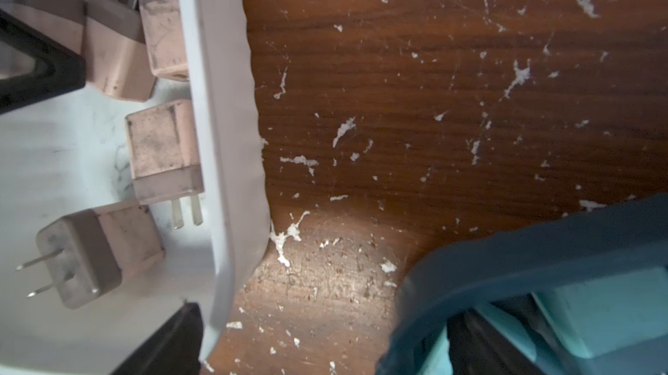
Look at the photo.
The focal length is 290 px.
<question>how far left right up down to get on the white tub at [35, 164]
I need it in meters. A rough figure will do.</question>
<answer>0.17 meters to the left, 0.01 meters up</answer>
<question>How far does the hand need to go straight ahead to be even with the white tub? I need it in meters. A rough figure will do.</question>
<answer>0.09 meters</answer>
